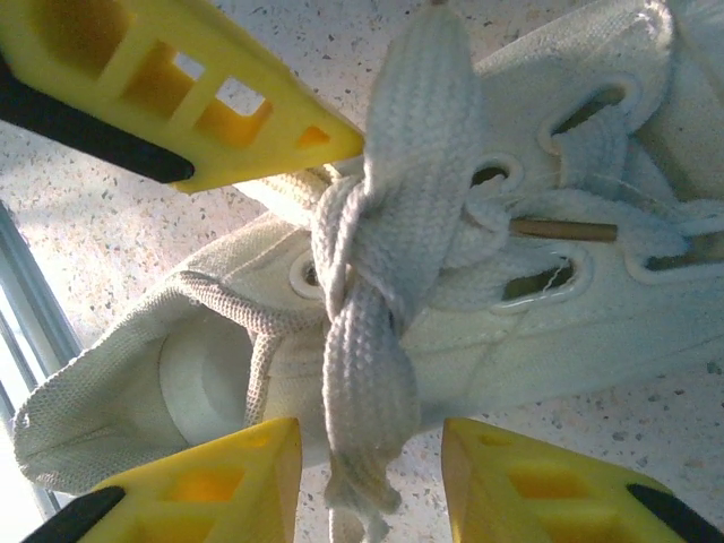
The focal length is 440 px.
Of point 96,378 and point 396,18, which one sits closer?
point 96,378

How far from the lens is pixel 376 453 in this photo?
7.4 cm

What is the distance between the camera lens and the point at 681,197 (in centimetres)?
9.3

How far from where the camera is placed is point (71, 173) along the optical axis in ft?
0.784

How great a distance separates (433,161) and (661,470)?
0.429 ft

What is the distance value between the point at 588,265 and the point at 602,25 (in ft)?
0.191

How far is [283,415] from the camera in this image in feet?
0.313

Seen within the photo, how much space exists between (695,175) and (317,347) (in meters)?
0.087

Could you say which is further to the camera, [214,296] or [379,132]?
[214,296]

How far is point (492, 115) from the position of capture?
0.106 meters

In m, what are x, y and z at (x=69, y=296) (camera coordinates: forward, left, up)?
(0.244, 0.163, -0.012)

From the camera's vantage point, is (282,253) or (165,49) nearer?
(165,49)

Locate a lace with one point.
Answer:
[368,284]

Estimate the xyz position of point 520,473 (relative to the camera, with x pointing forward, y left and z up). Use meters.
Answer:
(0.070, -0.025, -0.032)

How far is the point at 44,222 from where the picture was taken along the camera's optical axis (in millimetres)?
250

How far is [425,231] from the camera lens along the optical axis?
7.7cm

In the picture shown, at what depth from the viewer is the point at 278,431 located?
0.271 feet

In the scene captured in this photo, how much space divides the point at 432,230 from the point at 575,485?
1.80 inches
